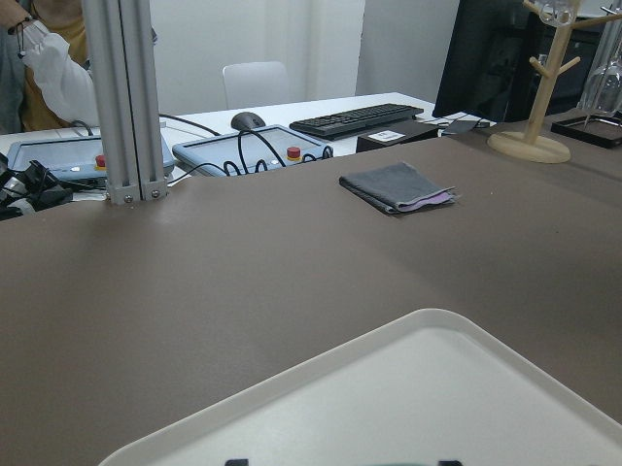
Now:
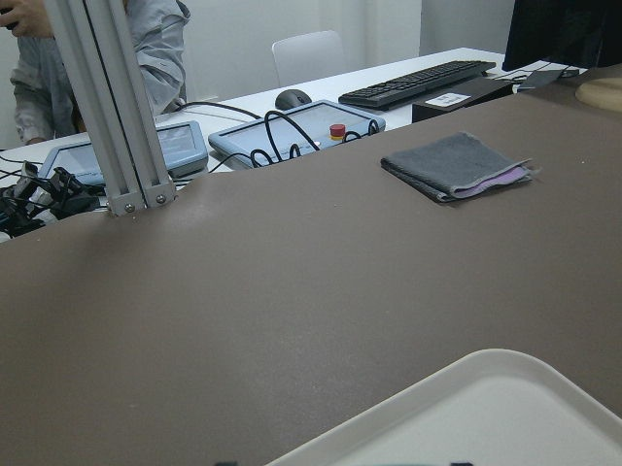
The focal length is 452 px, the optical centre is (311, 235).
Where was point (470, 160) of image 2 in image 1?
[409, 184]
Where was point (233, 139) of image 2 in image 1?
[197, 151]
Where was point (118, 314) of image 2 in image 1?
[136, 280]
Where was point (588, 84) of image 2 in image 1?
[497, 135]
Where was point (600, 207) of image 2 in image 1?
[502, 224]
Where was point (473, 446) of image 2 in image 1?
[419, 366]
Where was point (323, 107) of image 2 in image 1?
[277, 131]
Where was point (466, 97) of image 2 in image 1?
[401, 135]
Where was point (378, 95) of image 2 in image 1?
[325, 126]
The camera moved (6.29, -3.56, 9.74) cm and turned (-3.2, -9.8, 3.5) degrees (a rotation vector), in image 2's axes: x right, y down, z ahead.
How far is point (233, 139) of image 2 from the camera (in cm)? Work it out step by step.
In image 1: (197, 151)
Lens distortion: small
With the camera's turn undone = (197, 151) rotated by (3.2, 9.8, -3.5) degrees = (270, 132)
Disparity in x = 270 - 233 = 37 px
Pixels from centre = 270 - 311 = -41 px
Depth = (focal length * move right - pixels from centre * move ahead) / disparity = (452 * 6.29 - (-41) * 9.74) / 37 = (2843.08 - (-399.34)) / 37 = 3242.42 / 37 = 87.6 cm
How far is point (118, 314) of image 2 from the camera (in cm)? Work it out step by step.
In image 1: (136, 280)
Lens distortion: small
With the camera's turn undone = (136, 280) rotated by (3.2, 9.8, -3.5) degrees = (223, 261)
Disparity in x = 223 - 118 = 105 px
Pixels from centre = 223 - 311 = -88 px
Depth = (focal length * move right - pixels from centre * move ahead) / disparity = (452 * 6.29 - (-88) * 9.74) / 105 = (2843.08 - (-857.12)) / 105 = 3700.2 / 105 = 35.2 cm
